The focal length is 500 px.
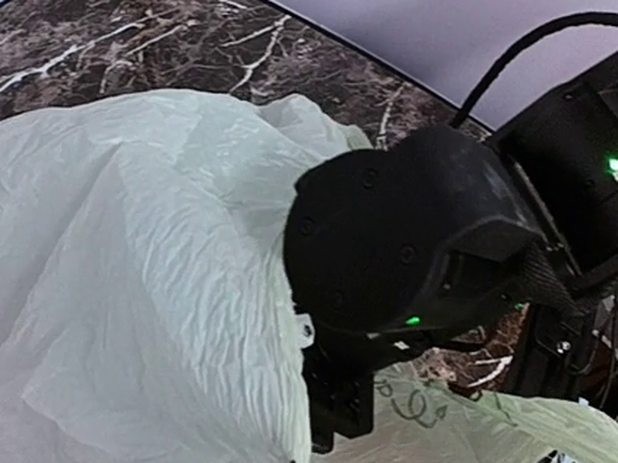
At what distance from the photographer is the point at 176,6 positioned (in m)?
0.569

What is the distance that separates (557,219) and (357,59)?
1.533ft

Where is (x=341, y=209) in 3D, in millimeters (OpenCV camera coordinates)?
(10, -7, 153)

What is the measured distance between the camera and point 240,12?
0.590 m

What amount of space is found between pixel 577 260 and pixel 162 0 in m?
0.577

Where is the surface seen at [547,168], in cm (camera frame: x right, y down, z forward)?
(9.4, -2.4, 18.2)

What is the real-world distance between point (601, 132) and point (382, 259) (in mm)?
105

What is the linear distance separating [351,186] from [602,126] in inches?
4.11

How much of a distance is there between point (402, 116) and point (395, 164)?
0.437m

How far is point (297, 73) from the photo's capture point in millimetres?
552

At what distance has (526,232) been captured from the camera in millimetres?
147

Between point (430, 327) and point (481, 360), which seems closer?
point (430, 327)

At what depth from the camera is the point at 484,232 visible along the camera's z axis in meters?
0.132

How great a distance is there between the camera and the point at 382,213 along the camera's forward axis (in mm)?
143

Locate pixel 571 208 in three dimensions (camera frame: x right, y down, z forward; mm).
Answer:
(100, -8, 173)

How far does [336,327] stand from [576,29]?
540 millimetres

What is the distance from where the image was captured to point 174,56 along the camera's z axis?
520 mm

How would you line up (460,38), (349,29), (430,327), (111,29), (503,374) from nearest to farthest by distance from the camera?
1. (430,327)
2. (503,374)
3. (111,29)
4. (460,38)
5. (349,29)

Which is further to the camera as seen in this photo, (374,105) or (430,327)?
(374,105)

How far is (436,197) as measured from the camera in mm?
133

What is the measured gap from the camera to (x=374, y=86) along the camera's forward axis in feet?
1.875

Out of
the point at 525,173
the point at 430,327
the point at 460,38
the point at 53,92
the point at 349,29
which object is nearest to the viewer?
the point at 430,327

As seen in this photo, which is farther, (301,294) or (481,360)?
(481,360)
